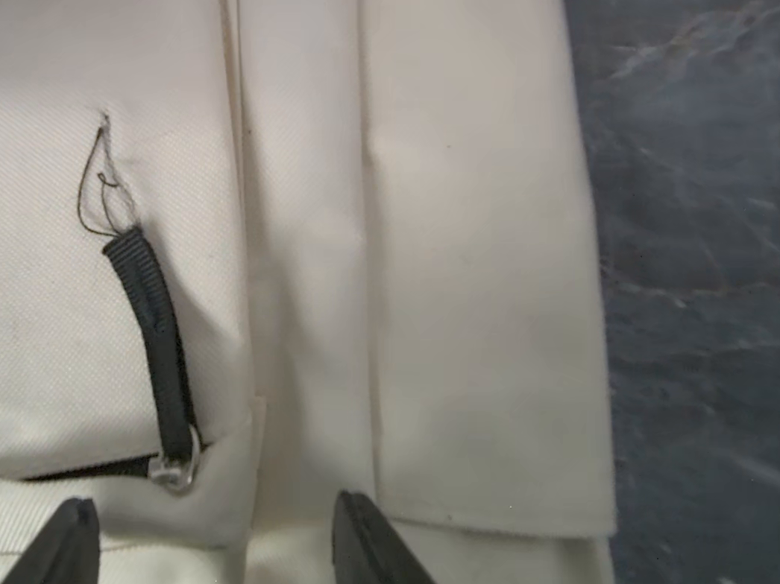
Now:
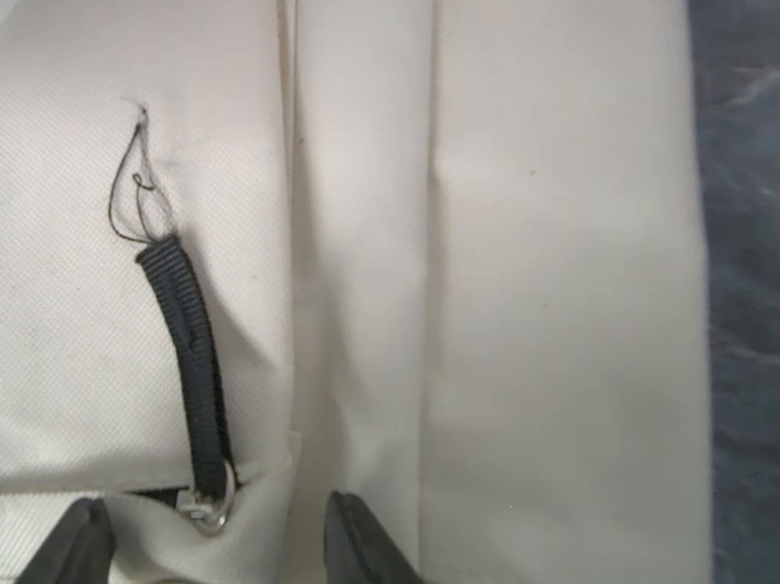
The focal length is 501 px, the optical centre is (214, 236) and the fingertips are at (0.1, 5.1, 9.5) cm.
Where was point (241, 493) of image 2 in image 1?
[206, 453]
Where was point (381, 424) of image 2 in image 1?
[336, 383]
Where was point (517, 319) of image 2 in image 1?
[445, 277]
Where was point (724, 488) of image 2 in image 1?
[623, 404]
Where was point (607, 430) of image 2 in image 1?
[522, 363]
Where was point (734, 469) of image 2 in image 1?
[630, 387]
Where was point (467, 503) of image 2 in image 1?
[413, 441]
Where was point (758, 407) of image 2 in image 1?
[646, 332]
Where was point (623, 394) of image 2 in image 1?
[534, 333]
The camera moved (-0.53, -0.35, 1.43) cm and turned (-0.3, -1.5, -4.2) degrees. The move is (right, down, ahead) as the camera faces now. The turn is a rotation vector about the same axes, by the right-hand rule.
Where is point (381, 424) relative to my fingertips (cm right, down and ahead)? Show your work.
Same point in image 1: (336, 383)
Lens distortion: small
Corrected for the turn = (336, 383) rotated by (0.3, 1.5, 4.2) degrees = (339, 390)
Shift in x = 339 - 381 = -42 px
Pixels from centre = 339 - 214 = 125 px
Depth = (focal length * move right - pixels from centre * move ahead) / shift = (501 * (-0.53) - 125 * 1.43) / (-42) = (-265.53 - 178.75) / (-42) = -444.28 / (-42) = 10.6 cm
Right of the camera ~ 3.5 cm
Down from the camera ~ 3.7 cm
From the fingertips = (right, down, depth) - fingertips = (3.5, 3.7, 10.6) - (0.1, 5.1, 9.5) = (3.4, -1.4, 1.1) cm
Between the fingers? no
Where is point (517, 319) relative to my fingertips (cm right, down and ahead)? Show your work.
Same point in image 1: (445, 277)
Lens distortion: small
Corrected for the turn = (445, 277) rotated by (0.3, 1.5, 4.2) degrees = (457, 292)
Shift in x = 457 - 517 = -60 px
Pixels from centre = 457 - 214 = 243 px
Depth = (focal length * move right - pixels from centre * move ahead) / shift = (501 * (-0.53) - 243 * 1.43) / (-60) = (-265.53 - 347.49) / (-60) = -613.02 / (-60) = 10.2 cm
Right of the camera = (x - centre x) * depth / focal length = (517 - 214) * 10.2 / 501 = 6.2 cm
Down from the camera = (y - centre y) * depth / focal length = (319 - 236) * 10.2 / 501 = 1.7 cm
From the fingertips = (right, down, depth) - fingertips = (6.2, 1.7, 10.2) - (0.1, 5.1, 9.5) = (6.1, -3.4, 0.7) cm
Between the fingers? no
